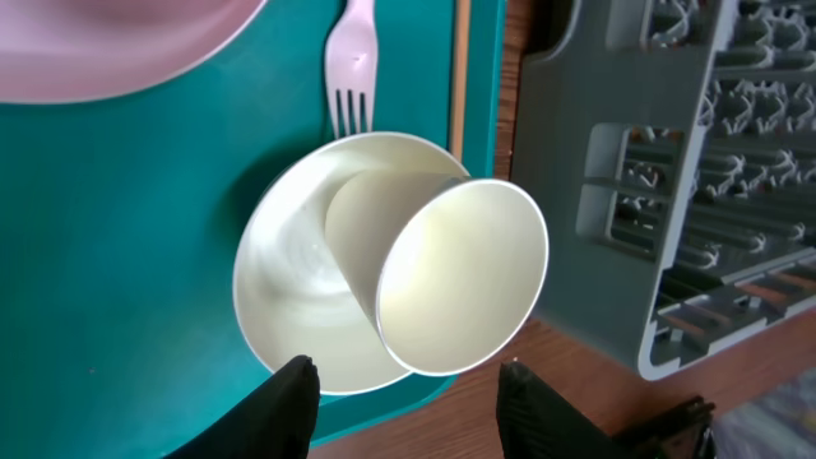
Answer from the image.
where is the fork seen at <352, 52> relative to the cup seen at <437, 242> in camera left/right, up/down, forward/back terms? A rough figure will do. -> Left 40 mm, up 86 mm, back 18 mm
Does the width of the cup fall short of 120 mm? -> Yes
